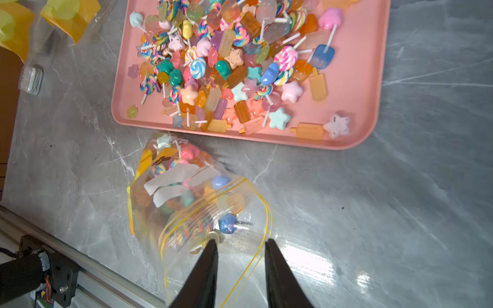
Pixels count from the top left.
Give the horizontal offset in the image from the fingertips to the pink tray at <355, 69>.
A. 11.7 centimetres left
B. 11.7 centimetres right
B. 11.7 centimetres right
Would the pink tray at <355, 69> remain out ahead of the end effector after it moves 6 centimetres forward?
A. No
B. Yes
B. Yes
